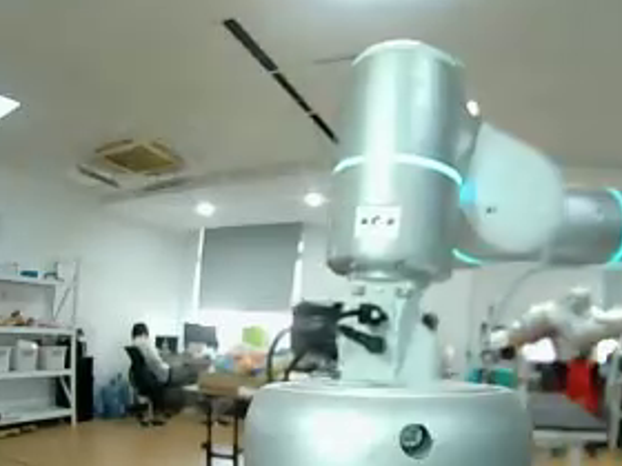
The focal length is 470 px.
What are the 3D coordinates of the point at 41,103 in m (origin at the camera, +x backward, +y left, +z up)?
(-3.092, 2.062, 1.102)

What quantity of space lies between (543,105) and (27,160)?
14.906 ft

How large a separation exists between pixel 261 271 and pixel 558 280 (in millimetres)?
3344

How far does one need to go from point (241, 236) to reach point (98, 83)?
9.745 ft

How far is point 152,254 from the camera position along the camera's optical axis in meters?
5.781

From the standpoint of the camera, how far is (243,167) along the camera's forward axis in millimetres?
4574

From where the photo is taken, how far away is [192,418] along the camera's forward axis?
5.057 m

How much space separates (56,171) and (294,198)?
8.579 ft

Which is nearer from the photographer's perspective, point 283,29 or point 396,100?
point 396,100

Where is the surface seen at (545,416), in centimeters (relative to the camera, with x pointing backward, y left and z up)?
(-152.8, -88.8, -67.5)

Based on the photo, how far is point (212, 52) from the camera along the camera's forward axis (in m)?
2.680

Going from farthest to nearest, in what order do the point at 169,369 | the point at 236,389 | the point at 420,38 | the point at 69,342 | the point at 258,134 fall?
1. the point at 169,369
2. the point at 69,342
3. the point at 258,134
4. the point at 420,38
5. the point at 236,389

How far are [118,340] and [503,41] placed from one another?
16.191 feet

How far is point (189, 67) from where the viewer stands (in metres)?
2.843

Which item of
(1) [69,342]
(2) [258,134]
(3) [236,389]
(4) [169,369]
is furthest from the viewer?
(4) [169,369]

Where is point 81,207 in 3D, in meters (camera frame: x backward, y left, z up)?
(-5.004, 2.650, 0.427)

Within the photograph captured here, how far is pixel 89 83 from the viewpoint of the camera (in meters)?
2.916

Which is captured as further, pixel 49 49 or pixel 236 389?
pixel 49 49

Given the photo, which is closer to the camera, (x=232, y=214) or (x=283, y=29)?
(x=283, y=29)

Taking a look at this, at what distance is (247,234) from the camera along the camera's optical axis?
5.596 m

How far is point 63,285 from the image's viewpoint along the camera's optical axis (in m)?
4.669

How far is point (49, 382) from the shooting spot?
4.359m

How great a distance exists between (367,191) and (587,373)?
14.230 feet
